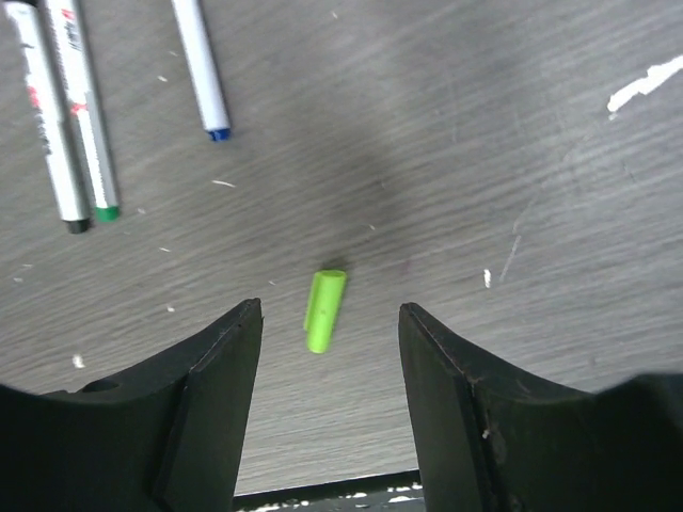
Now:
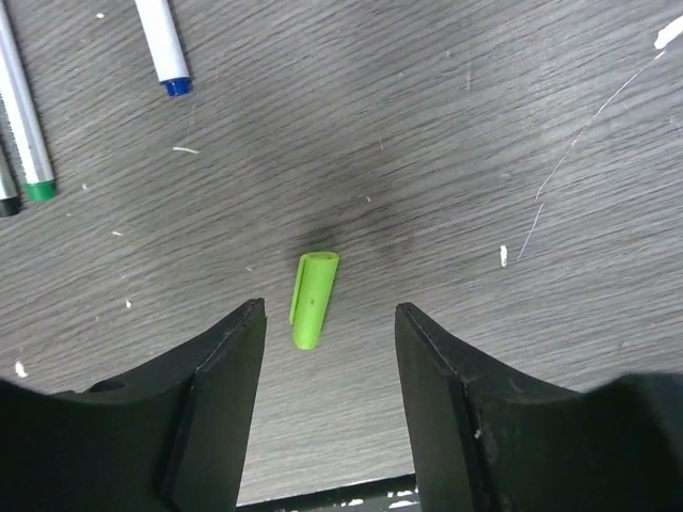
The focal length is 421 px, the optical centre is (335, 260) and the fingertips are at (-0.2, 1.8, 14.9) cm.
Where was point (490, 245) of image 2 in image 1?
[475, 269]
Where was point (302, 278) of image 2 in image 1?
[315, 291]
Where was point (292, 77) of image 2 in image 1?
[312, 127]
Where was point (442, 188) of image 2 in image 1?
[434, 219]
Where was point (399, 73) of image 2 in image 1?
[398, 126]
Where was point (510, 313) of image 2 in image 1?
[495, 328]
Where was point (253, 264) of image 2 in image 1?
[275, 278]
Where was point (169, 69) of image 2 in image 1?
[212, 120]
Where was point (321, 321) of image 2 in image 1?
[331, 329]
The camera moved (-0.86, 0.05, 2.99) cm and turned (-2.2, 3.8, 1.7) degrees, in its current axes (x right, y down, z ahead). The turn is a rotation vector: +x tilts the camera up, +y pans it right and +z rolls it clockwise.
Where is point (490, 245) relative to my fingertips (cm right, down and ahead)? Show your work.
In image 1: (475, 269)
Lens distortion: small
Corrected for the turn = (475, 269) rotated by (2.2, -3.8, -1.7) degrees = (445, 249)
Disparity in x = 445 − 490 = -45 px
Pixels from centre = 445 − 335 = 110 px
Depth = (focal length × move right − pixels from centre × move ahead) / disparity = (421 × (-0.86) − 110 × 2.99) / (-45) = (-362.06 − 328.9) / (-45) = -690.96 / (-45) = 15.4 cm
Right of the camera = (x − centre x) × depth / focal length = (490 − 335) × 15.4 / 421 = 5.7 cm
Down from the camera = (y − centre y) × depth / focal length = (245 − 260) × 15.4 / 421 = -0.5 cm
Offset = (right, down, depth) − fingertips = (5.7, -0.5, 15.4) − (-0.2, 1.8, 14.9) = (5.9, -2.3, 0.5) cm
Between the fingers? no
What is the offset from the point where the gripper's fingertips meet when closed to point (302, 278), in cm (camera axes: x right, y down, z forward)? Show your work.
In image 1: (315, 291)
Lens distortion: small
Corrected for the turn = (315, 291) rotated by (2.2, -3.8, -1.7) degrees = (288, 276)
Disparity in x = 288 − 302 = -14 px
Pixels from centre = 288 − 335 = -47 px
Depth = (focal length × move right − pixels from centre × move ahead) / disparity = (421 × (-0.86) − (-47) × 2.99) / (-14) = (-362.06 − (-140.53)) / (-14) = -221.53 / (-14) = 15.8 cm
Right of the camera = (x − centre x) × depth / focal length = (302 − 335) × 15.8 / 421 = -1.2 cm
Down from the camera = (y − centre y) × depth / focal length = (278 − 260) × 15.8 / 421 = 0.7 cm
Offset = (right, down, depth) − fingertips = (-1.2, 0.7, 15.8) − (-0.2, 1.8, 14.9) = (-1.0, -1.1, 0.9) cm
Between the fingers? maybe
